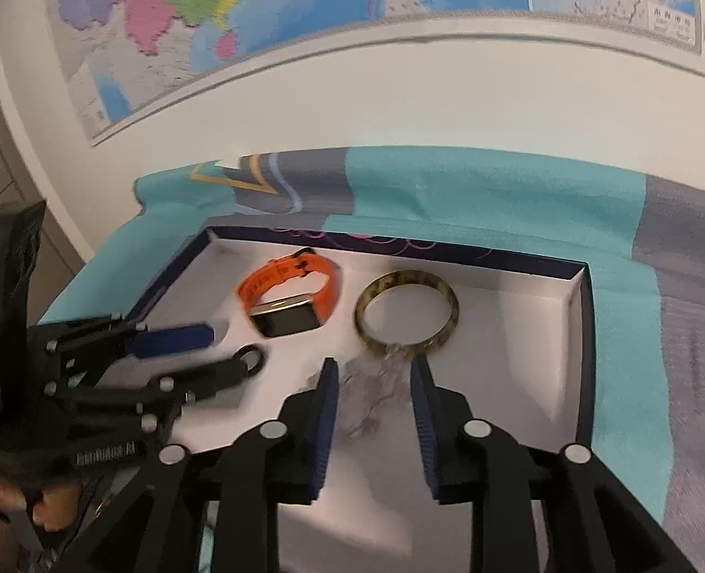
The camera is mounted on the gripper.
* **camera depth of the surface at x=628, y=437:** 0.107 m
* **depth difference (the surface at x=336, y=104 farther than the surface at x=265, y=428):** 0.190 m
* **farthest of the surface at x=132, y=200 and the surface at x=279, y=269:** the surface at x=132, y=200
* **distance from camera to the surface at x=93, y=242:** 0.991 m
* **camera-to-surface at x=432, y=127 distance:** 0.246 m
